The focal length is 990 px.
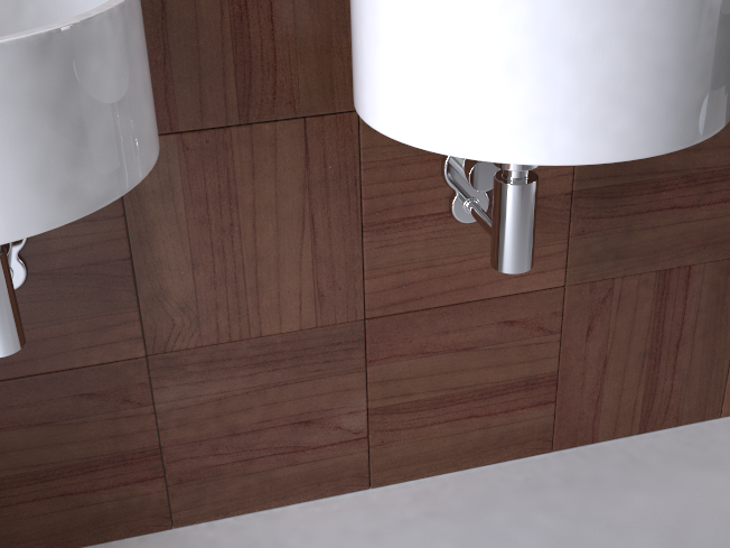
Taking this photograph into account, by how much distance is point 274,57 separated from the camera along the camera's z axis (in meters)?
1.23

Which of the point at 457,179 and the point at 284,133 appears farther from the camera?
the point at 457,179

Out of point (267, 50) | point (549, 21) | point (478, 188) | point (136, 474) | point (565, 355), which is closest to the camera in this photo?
point (549, 21)

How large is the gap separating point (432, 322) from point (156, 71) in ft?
1.81

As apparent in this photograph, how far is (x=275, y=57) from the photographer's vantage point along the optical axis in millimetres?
1233

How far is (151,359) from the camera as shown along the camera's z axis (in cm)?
138

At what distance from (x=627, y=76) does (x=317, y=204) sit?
1.76 feet

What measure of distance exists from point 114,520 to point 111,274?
0.42 m

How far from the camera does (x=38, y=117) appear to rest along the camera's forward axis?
2.64ft

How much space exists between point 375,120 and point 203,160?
0.32 meters

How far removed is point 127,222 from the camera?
1278 mm

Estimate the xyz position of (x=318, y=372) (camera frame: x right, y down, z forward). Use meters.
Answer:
(-0.07, 0.15, 1.47)

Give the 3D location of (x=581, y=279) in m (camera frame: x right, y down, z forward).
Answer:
(0.33, 0.01, 1.52)

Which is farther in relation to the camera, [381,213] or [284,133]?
[381,213]

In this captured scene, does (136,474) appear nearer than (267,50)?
No

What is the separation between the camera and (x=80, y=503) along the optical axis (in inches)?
57.4

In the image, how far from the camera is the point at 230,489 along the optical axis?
1.52m

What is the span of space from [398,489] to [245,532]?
0.25 m

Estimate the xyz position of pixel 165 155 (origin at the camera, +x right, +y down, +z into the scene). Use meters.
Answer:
(-0.25, -0.15, 1.25)

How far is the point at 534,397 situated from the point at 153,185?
710 millimetres

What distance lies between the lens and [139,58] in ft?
3.01

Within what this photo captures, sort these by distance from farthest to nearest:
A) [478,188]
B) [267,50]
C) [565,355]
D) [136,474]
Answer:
[565,355] > [136,474] > [478,188] > [267,50]

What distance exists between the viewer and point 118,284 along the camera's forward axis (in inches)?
51.6
